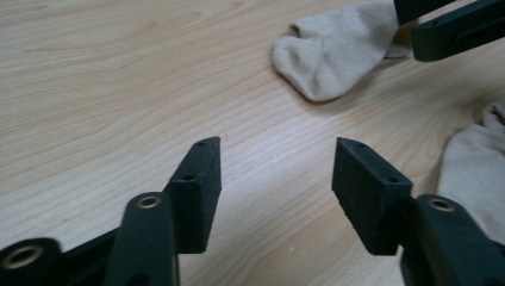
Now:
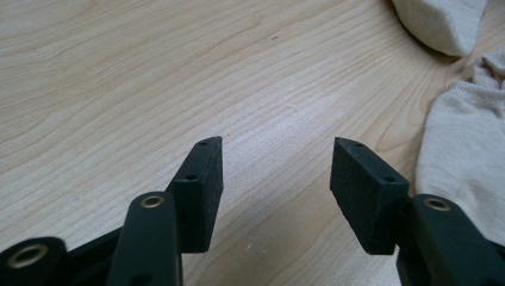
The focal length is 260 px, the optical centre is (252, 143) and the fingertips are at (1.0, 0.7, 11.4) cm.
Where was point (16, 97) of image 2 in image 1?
[89, 99]
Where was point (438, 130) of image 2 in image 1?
[455, 164]
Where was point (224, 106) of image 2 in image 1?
[269, 125]
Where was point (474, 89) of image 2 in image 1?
[485, 132]
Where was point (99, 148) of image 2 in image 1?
[161, 151]
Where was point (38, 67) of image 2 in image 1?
[107, 75]
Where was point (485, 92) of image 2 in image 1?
[495, 135]
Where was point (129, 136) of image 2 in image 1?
[187, 143]
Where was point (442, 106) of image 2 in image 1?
[457, 144]
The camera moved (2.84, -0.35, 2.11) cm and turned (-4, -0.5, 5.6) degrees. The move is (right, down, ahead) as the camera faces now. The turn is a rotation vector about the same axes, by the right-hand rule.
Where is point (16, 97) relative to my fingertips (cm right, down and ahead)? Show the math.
In image 1: (89, 99)
Lens distortion: small
Without the rotation = (89, 99) rotated by (4, 0.5, -5.6) degrees = (86, 97)
Shift in x = 86 − 16 = 70 px
Pixels from centre = 86 − 252 = -166 px
Depth = (focal length × move right − pixels from centre × move ahead) ÷ shift = (260 × 2.84 − (-166) × 2.11) ÷ 70 = (738.4 − (-350.26)) ÷ 70 = 1088.66 ÷ 70 = 15.6 cm
Right of the camera ≈ -14.4 cm
Down from the camera ≈ -2.8 cm
Offset = (right, down, depth) − fingertips = (-14.4, -2.8, 15.6) − (1.0, 0.7, 11.4) = (-15.4, -3.5, 4.2) cm
Would the fingertips close on that exact spot? no
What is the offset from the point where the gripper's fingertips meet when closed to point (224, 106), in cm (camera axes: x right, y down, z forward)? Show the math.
In image 1: (269, 125)
Lens distortion: small
Without the rotation = (269, 125) rotated by (4, 0.5, -5.6) degrees = (269, 105)
Shift in x = 269 − 224 = 45 px
Pixels from centre = 269 − 252 = 17 px
Depth = (focal length × move right − pixels from centre × move ahead) ÷ shift = (260 × 2.84 − 17 × 2.11) ÷ 45 = (738.4 − 35.87) ÷ 45 = 702.53 ÷ 45 = 15.6 cm
Right of the camera = (x − centre x) × depth ÷ focal length = (224 − 252) × 15.6 ÷ 260 = -1.7 cm
Down from the camera = (y − centre y) × depth ÷ focal length = (106 − 143) × 15.6 ÷ 260 = -2.2 cm
Offset = (right, down, depth) − fingertips = (-1.7, -2.2, 15.6) − (1.0, 0.7, 11.4) = (-2.7, -2.9, 4.2) cm
Would the fingertips close on that exact spot? no
